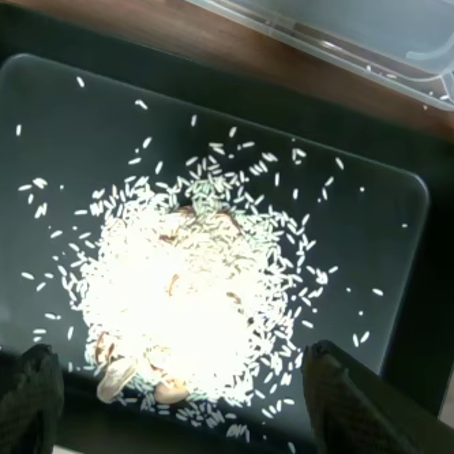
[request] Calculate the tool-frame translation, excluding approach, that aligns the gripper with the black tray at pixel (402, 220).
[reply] 12.4 centimetres right and 3.9 centimetres down.
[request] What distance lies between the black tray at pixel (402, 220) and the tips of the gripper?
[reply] Approx. 19.4 centimetres.
